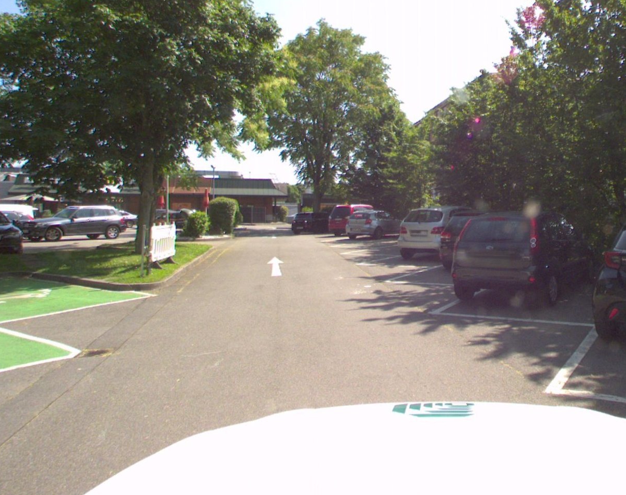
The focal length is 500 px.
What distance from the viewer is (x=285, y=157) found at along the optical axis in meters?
45.5

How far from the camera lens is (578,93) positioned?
31.4 feet

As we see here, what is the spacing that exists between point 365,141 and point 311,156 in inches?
164

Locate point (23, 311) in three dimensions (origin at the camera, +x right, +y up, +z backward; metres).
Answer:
(-4.49, -0.97, -9.53)

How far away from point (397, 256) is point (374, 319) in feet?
30.0

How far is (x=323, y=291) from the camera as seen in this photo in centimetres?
994

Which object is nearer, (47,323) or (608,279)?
(608,279)

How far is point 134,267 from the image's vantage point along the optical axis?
13.4 meters

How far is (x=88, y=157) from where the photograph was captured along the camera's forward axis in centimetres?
1531

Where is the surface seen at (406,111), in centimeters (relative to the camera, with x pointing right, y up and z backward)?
(688, 970, -3535)

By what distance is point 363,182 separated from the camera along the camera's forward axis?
34.4m

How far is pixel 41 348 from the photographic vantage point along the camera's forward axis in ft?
23.2

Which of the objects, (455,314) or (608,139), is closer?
(455,314)

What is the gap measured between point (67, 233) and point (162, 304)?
65.8 feet

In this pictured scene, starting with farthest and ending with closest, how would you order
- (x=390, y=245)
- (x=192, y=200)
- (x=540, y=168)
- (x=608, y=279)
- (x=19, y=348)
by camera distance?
1. (x=192, y=200)
2. (x=390, y=245)
3. (x=540, y=168)
4. (x=19, y=348)
5. (x=608, y=279)

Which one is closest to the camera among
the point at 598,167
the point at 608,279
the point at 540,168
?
the point at 608,279

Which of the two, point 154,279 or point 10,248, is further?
point 10,248

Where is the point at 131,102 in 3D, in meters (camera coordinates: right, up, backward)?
(-4.23, 3.54, -13.40)

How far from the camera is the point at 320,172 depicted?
131ft

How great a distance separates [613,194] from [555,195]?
183 cm

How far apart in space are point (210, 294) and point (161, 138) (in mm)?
6610

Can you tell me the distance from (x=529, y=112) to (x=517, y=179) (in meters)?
2.17

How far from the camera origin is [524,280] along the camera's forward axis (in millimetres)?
6974
